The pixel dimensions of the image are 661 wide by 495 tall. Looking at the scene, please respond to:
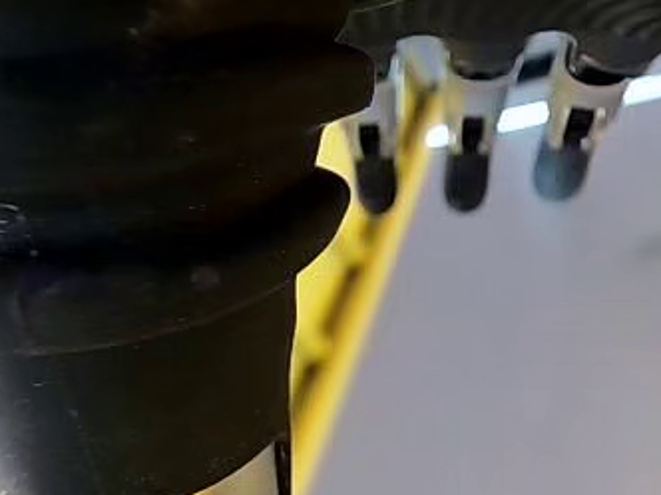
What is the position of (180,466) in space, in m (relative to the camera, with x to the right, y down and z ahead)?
(-0.020, 0.030, 0.082)

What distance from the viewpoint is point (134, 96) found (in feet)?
0.178

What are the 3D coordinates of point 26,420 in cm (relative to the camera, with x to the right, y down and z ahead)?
(-3.6, 2.1, 7.5)

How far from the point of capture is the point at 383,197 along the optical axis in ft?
0.661

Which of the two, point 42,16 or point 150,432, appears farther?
point 150,432

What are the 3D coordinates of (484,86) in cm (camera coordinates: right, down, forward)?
(4.1, -4.3, 15.9)

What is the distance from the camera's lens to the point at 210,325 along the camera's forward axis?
7.2 cm

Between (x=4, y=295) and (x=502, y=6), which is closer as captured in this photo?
(x=4, y=295)

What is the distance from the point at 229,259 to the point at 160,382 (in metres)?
0.020

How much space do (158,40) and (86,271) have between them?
0.023 metres

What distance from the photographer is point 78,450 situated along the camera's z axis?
7.7 centimetres

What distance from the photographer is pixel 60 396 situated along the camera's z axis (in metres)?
0.073

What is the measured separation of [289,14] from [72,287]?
0.034m

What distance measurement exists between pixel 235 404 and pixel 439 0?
0.062 metres

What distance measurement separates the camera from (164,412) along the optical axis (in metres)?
0.076

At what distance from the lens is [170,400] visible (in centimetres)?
7.6

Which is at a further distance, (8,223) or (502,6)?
(502,6)

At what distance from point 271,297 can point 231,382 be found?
0.52 inches

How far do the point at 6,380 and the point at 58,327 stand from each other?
0.054ft

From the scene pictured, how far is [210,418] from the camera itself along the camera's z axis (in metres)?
0.080

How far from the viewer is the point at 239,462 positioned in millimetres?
87
